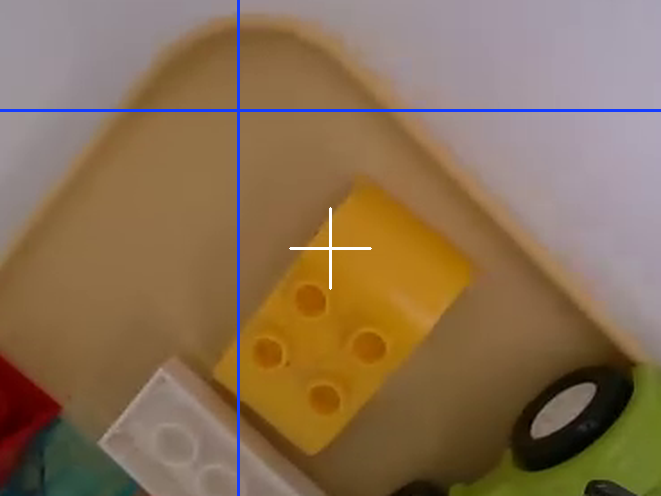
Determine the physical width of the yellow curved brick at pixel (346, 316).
I'd say 31 millimeters.
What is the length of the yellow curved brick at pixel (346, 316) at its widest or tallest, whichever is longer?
It comes to about 59 millimeters.
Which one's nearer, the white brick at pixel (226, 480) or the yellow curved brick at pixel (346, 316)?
The nearer one is the yellow curved brick.
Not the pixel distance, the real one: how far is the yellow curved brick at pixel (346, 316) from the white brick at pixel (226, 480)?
That's roughly 58 millimeters.
